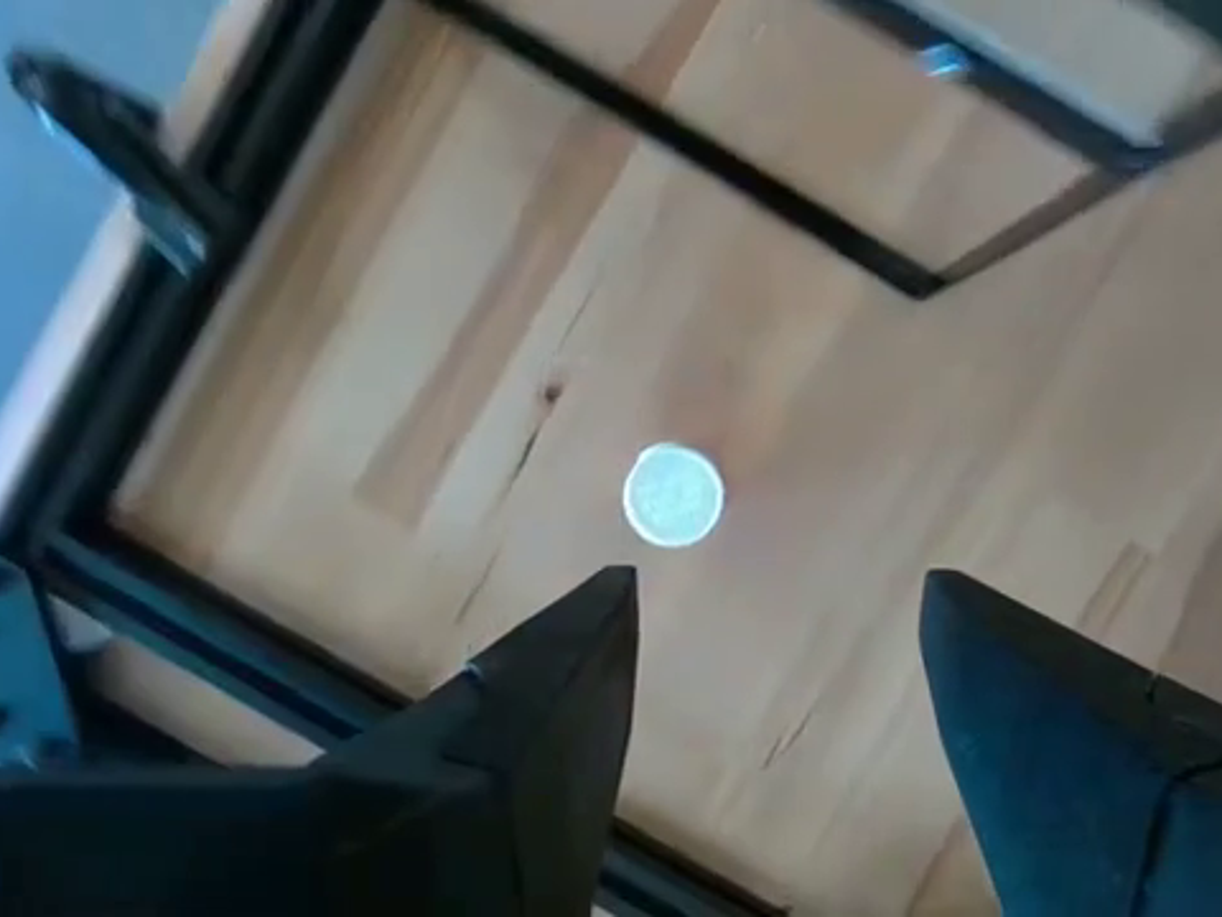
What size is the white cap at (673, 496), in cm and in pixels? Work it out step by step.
True size ≈ 2.7 cm
Edges: (673, 444), (673, 546)
Apparent size = 546 - 444 = 102 px
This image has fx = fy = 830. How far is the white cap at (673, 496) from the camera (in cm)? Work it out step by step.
Distance from the camera = focal length × true size / apparent size = 830 × 2.7 / 102 = 22.0 cm
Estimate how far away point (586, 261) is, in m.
0.271
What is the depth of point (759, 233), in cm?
27.0
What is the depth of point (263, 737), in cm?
27.8
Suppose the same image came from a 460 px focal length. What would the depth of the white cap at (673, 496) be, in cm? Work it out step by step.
Distance from the camera = focal length × true size / apparent size = 460 × 2.7 / 102 = 12.2 cm
